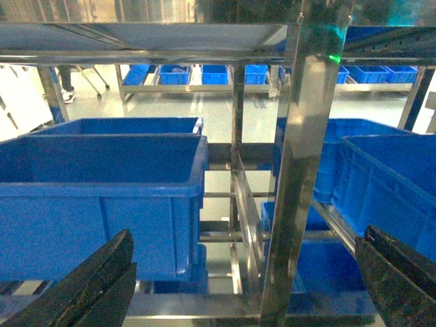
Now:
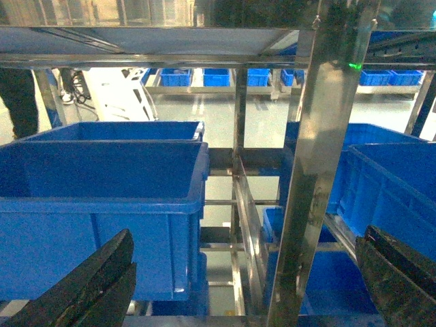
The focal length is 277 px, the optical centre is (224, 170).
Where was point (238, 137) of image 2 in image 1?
[236, 133]
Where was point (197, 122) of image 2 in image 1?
[196, 118]
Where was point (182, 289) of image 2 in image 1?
[184, 270]
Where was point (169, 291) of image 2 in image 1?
[172, 272]
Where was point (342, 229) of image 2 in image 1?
[335, 217]
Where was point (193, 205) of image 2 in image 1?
[194, 189]
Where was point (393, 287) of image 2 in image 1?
on the gripper
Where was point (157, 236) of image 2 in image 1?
[160, 218]
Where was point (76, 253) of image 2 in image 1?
[84, 235]
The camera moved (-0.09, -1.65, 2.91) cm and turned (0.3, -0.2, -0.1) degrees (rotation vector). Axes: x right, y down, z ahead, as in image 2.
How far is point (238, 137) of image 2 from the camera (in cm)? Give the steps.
Same point in image 1: (236, 133)
Lens distortion: small
Corrected for the turn = (236, 133) rotated by (-0.3, 0.2, 0.1) degrees = (237, 134)
Disparity in y = 134 − 137 = -3 px, too small to triangulate
Estimated depth ≈ 101.6 cm
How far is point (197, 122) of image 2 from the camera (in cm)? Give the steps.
Same point in image 1: (196, 118)
Lens distortion: small
Corrected for the turn = (196, 118) rotated by (-0.3, 0.2, 0.1) degrees = (197, 119)
Disparity in y = 119 − 122 = -3 px, too small to triangulate
Estimated depth ≈ 97.0 cm
